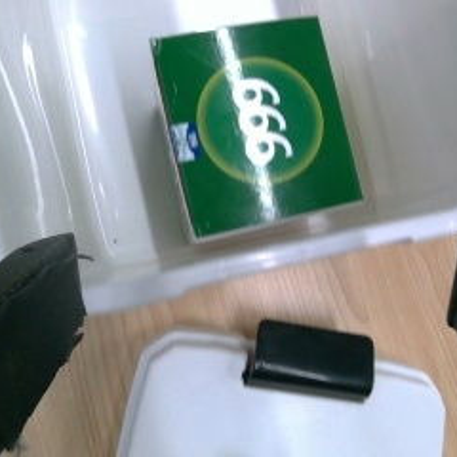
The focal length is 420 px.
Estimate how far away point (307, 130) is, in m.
0.176
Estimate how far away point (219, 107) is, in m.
0.172
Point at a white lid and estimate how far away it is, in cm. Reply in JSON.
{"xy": [197, 414], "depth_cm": 21.7}
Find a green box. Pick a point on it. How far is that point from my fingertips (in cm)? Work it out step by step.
Where the fingertips would meet: at (264, 252), depth ~ 11.2 cm
Green box: at (248, 90), depth ~ 17.4 cm
Forward = object depth - fingertip depth = 17.4 - 11.2 = 6.2 cm
Right of the fingertips ~ -0.2 cm
Down from the fingertips ~ -6.4 cm
Straight-line distance = sqrt(forward**2 + right**2 + down**2) = sqrt(6.2**2 + (-0.2)**2 + (-6.4)**2) = 8.9 cm
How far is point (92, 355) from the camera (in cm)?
23.4
